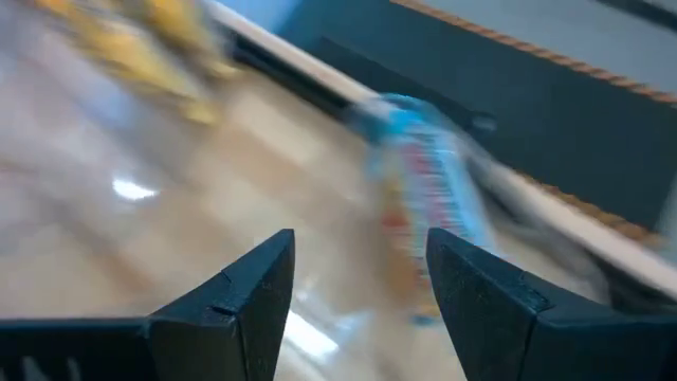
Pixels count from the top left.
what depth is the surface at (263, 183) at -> It's 32.8 centimeters away.
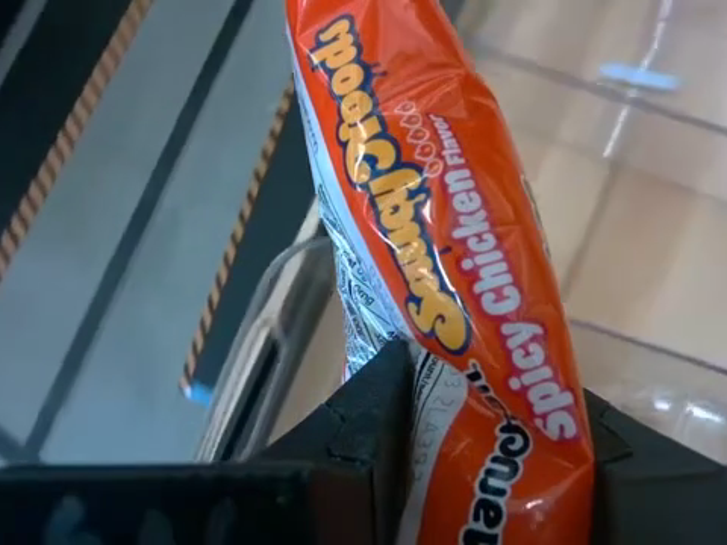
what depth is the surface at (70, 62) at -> It's 189.4 centimeters away.
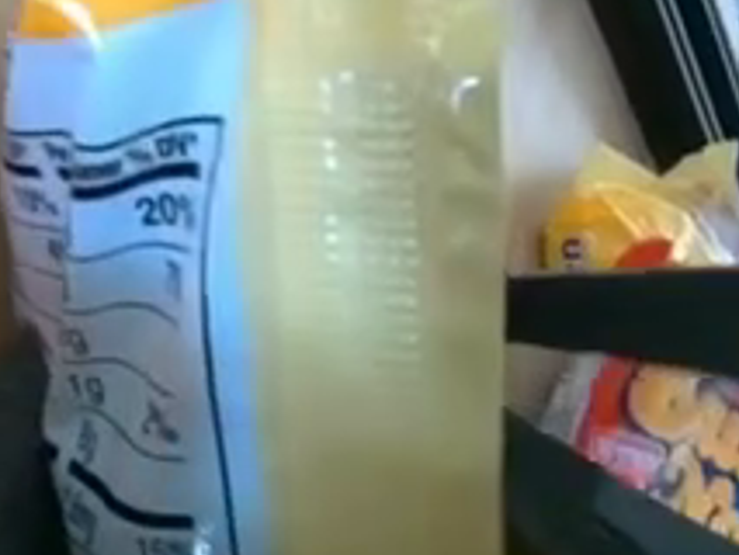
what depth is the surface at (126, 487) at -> It's 7.5 centimeters away.
